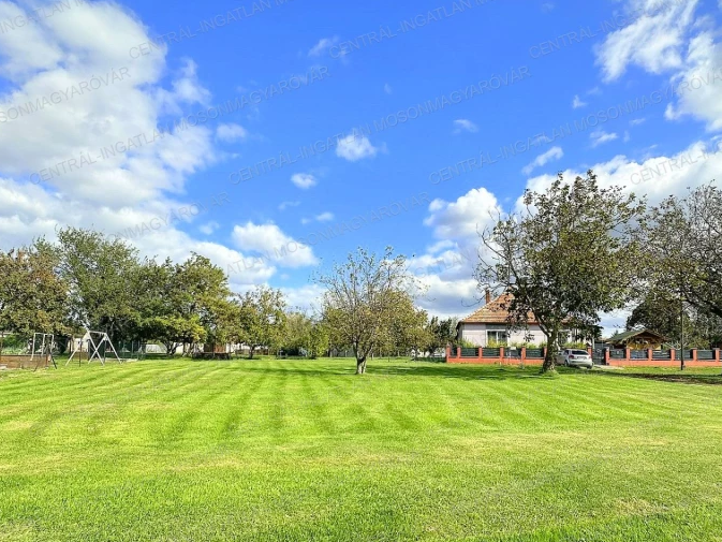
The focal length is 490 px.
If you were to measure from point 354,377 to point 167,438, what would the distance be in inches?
606

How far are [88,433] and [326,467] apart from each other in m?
4.75

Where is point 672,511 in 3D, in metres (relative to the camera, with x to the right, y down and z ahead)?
(2.84, 2.20, 4.11)

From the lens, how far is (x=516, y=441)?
7659 mm

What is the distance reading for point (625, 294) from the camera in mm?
24225

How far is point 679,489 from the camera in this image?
187 inches

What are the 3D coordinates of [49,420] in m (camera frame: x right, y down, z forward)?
(-5.83, 2.86, 9.13)

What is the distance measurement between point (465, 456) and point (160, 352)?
2205 inches

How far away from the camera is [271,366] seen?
1244 inches

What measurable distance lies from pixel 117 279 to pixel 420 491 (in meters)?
48.3

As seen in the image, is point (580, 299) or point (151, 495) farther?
point (580, 299)

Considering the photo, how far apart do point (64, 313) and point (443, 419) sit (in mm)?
40947

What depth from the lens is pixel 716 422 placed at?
32.7ft

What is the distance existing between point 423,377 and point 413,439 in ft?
52.3

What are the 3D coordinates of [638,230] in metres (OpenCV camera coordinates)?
(14.54, -1.98, 25.06)

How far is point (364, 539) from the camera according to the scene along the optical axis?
3554mm

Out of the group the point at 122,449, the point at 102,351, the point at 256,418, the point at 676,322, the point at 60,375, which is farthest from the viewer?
the point at 102,351

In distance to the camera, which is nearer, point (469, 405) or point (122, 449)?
point (122, 449)

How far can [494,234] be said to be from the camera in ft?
85.5

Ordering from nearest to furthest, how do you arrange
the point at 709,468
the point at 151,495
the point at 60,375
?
1. the point at 151,495
2. the point at 709,468
3. the point at 60,375

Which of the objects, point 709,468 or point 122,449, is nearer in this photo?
point 709,468

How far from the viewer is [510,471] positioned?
5570 mm

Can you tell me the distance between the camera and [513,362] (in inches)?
1486
